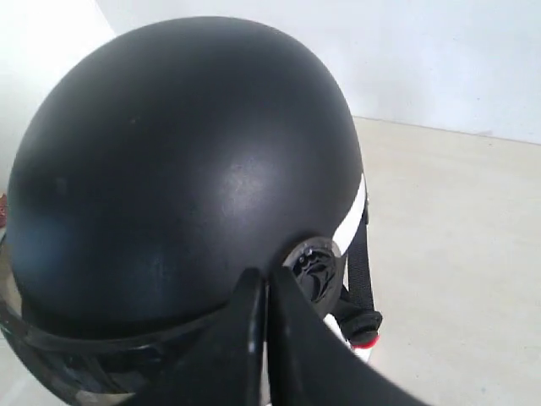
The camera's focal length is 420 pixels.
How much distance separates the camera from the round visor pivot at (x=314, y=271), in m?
0.216 m
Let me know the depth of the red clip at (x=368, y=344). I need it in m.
0.327 m
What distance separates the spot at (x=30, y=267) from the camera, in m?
0.208 m
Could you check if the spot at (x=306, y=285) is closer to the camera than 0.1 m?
No
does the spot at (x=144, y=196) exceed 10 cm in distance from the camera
Yes
